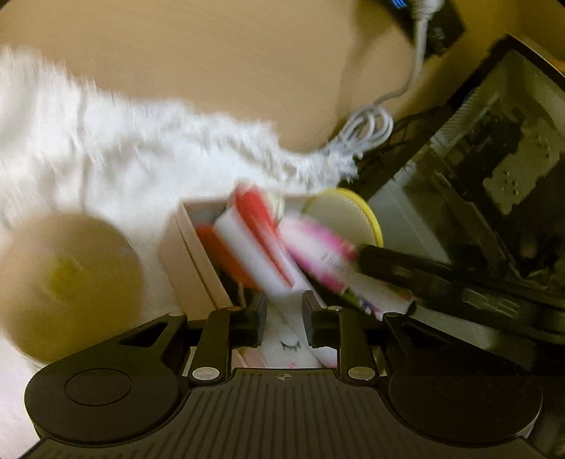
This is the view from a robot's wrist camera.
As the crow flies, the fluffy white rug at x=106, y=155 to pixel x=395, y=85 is 36 cm.
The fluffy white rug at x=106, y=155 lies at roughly 17 cm from the camera.
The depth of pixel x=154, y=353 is 6 cm.
